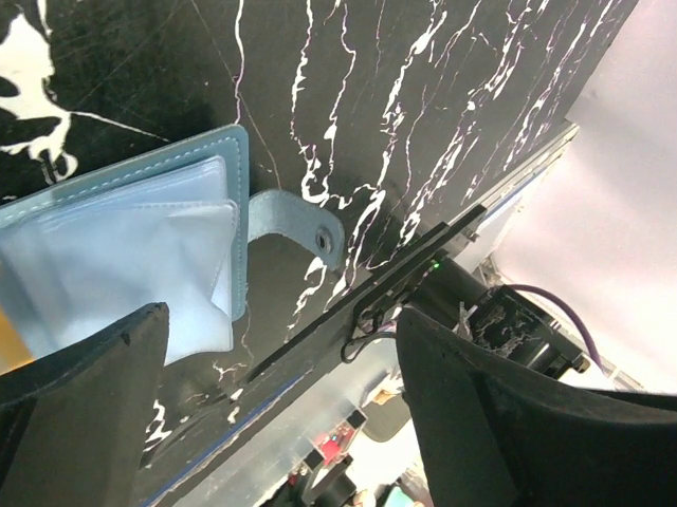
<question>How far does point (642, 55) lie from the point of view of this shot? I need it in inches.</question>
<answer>19.6 inches</answer>
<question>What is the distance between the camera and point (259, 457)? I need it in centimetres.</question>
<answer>51.1 centimetres</answer>
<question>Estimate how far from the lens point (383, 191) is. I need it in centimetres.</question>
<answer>27.5 centimetres</answer>
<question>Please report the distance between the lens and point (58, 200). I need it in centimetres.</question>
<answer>10.7 centimetres</answer>
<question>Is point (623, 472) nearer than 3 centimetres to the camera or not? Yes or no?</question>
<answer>no</answer>
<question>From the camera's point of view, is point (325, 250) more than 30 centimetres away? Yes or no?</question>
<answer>no</answer>
